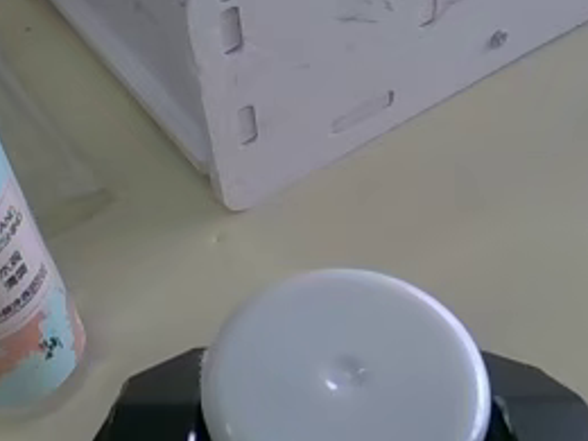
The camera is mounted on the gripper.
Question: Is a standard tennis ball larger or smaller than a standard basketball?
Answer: A standard tennis ball is smaller than a standard basketball.

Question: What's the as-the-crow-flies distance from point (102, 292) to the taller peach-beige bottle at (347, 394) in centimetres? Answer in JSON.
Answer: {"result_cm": 13.8}

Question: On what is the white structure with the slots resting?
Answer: The white structure is resting on a pale beige surface.

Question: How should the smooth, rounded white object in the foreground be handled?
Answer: It should be held evenly from opposite sides so that its smooth surface does not slip.

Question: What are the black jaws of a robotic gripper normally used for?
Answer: Grasping and holding objects

